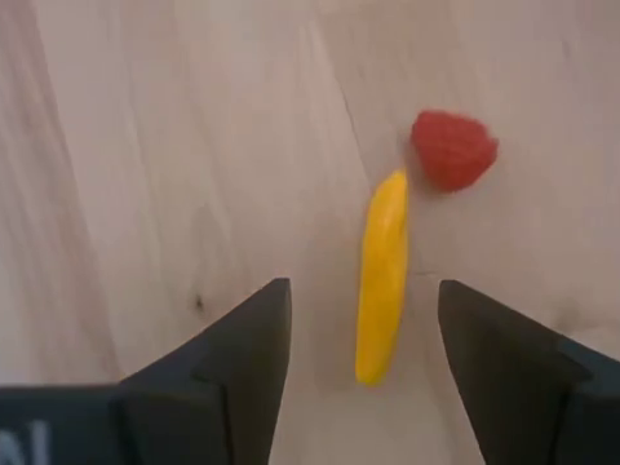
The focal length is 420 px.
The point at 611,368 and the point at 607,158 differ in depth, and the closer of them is the point at 611,368.
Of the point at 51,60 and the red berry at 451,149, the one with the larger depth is the point at 51,60.
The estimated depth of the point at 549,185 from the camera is 14.1 centimeters.
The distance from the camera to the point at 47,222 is 14.4 centimeters.
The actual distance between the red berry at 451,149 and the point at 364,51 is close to 5.2 centimeters.
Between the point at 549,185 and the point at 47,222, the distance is 17.2 centimeters.
